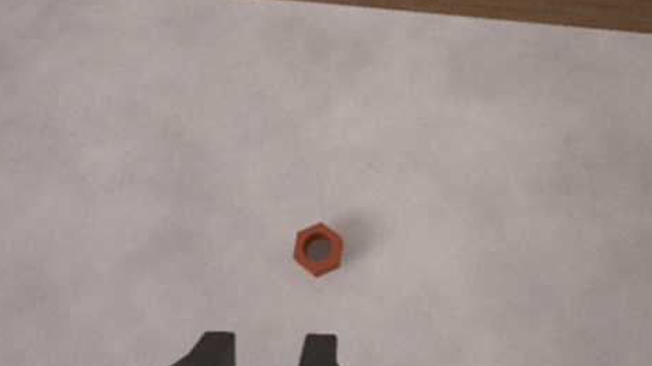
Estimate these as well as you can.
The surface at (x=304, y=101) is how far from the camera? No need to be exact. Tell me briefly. 29 cm.
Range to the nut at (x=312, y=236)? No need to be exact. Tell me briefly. I'd say 24 cm.
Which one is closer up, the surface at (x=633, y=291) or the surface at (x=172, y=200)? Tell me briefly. It looks like the surface at (x=633, y=291) is nearer.
